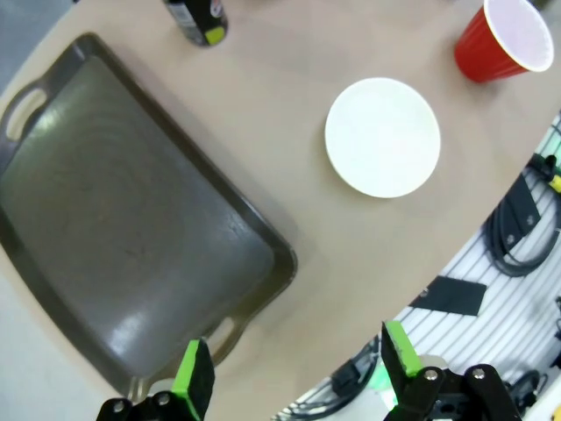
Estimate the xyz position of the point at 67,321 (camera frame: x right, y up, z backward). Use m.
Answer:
(-0.251, -0.127, -0.318)

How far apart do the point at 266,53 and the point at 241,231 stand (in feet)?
0.627

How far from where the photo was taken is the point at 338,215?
32.3 centimetres

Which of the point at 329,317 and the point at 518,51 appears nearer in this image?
the point at 518,51

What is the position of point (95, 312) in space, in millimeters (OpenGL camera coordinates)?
(-206, -110, -318)

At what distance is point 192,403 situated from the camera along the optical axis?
0.093 metres

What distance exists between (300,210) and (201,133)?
129mm

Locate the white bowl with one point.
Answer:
[383, 137]

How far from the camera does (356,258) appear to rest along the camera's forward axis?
1.067ft

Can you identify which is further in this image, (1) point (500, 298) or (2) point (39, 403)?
(1) point (500, 298)

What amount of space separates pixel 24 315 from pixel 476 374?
1.540 ft

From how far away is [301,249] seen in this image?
32.7 cm

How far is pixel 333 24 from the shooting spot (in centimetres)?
29.6

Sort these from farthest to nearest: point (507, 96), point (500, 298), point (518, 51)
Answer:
point (500, 298)
point (507, 96)
point (518, 51)

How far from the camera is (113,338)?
12.66 inches

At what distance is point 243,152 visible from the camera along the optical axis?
319 mm

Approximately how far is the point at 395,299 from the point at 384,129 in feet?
0.591

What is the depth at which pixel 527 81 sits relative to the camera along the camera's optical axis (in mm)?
291
